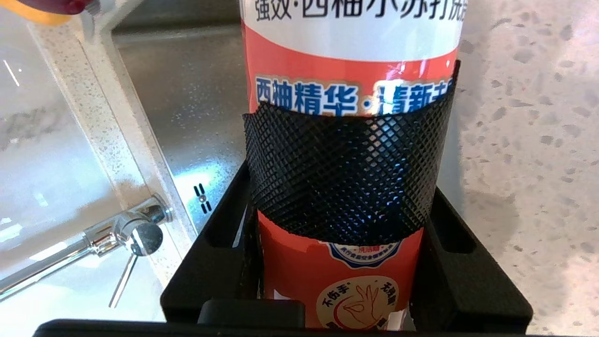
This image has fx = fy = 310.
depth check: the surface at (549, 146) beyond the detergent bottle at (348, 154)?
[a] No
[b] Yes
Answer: b
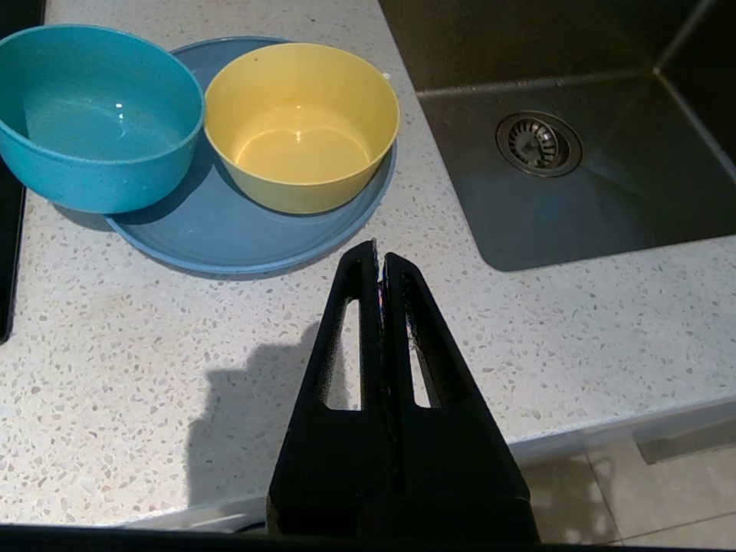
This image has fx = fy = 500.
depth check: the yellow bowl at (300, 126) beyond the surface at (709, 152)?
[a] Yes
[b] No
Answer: b
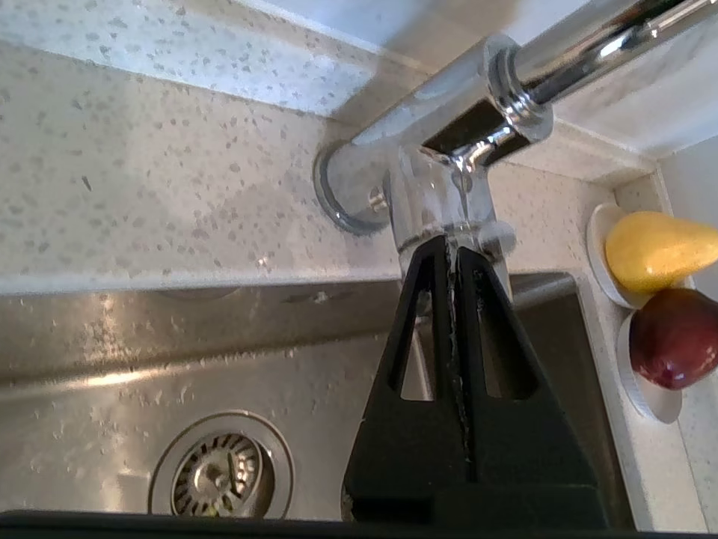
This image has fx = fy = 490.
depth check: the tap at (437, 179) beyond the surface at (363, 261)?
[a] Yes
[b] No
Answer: b
